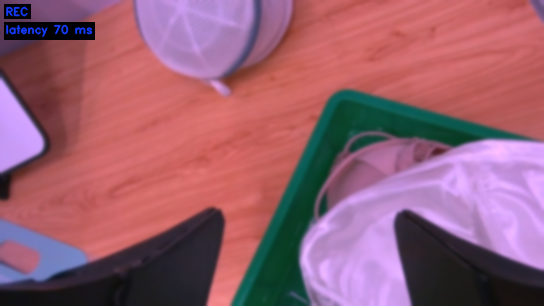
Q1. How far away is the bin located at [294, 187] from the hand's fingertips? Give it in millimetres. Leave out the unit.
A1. 141

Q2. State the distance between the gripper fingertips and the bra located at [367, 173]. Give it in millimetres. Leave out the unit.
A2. 131

